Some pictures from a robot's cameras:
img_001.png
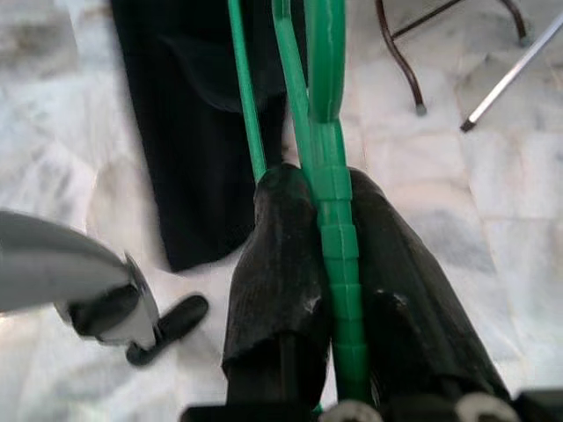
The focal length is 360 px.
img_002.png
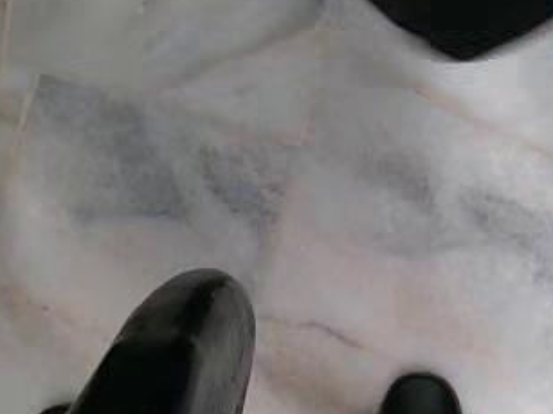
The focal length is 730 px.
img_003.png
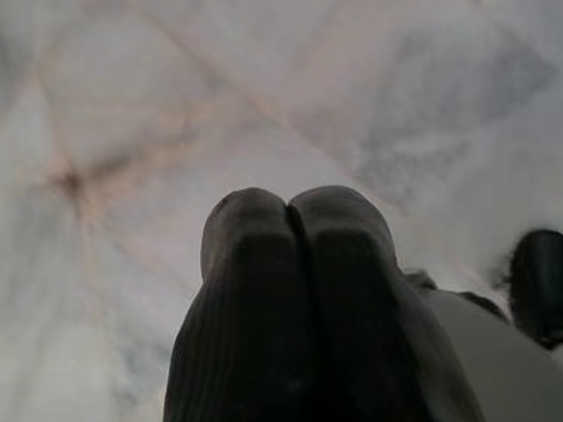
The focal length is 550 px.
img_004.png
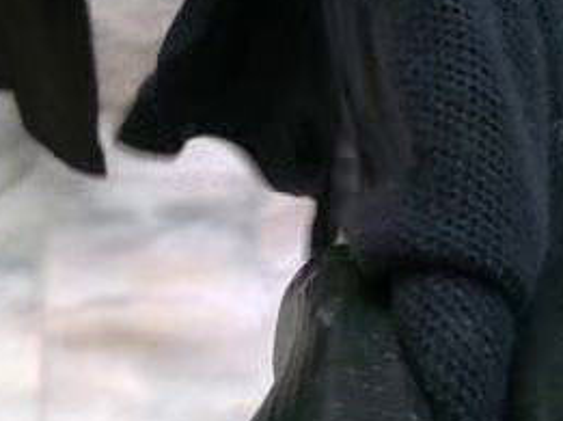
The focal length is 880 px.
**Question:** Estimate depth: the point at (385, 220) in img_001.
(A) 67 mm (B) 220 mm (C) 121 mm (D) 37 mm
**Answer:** (A) 67 mm

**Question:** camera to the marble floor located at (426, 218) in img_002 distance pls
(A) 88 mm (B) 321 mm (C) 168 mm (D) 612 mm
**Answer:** (D) 612 mm

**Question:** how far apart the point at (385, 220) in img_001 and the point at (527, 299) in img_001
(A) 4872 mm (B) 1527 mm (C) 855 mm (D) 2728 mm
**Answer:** (C) 855 mm

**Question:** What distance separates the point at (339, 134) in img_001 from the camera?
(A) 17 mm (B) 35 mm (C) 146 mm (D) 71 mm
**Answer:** (D) 71 mm

